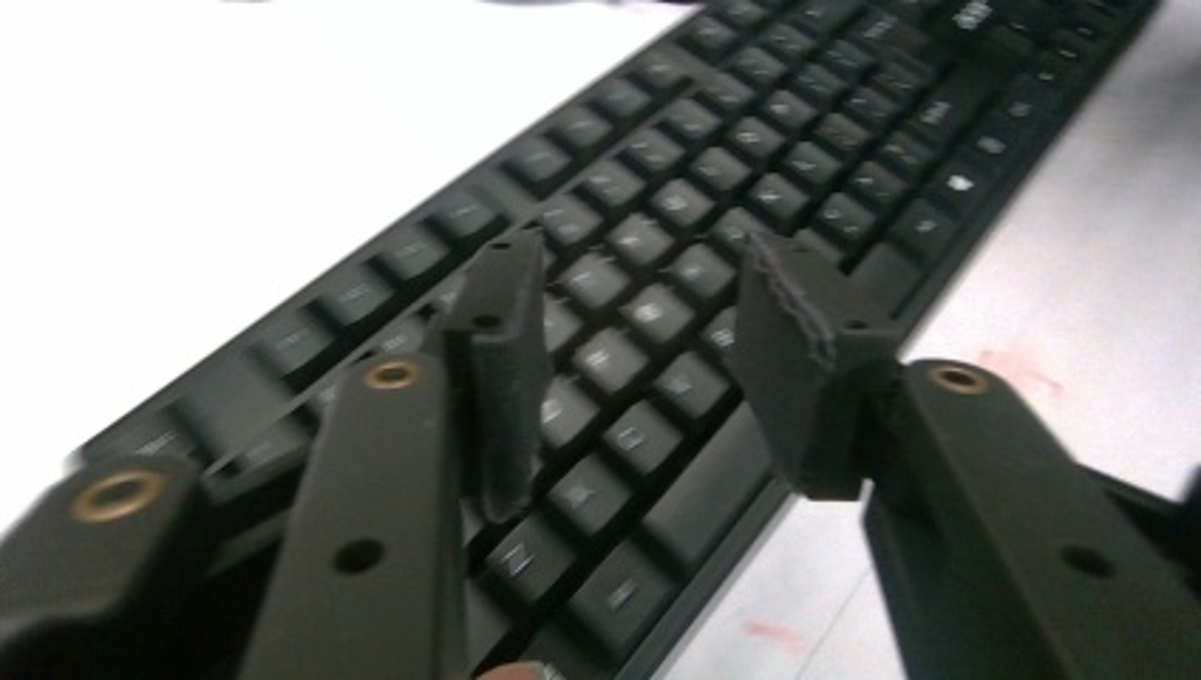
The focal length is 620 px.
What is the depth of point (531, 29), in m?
0.245
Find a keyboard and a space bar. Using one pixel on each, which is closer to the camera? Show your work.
Keyboard: pixel (845, 123), depth ≈ 20.1 cm
Space bar: pixel (689, 517), depth ≈ 14.1 cm
Compare the depths: 14.1 < 20.1
Closer: space bar
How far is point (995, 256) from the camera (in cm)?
20.6
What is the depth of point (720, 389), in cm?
15.5
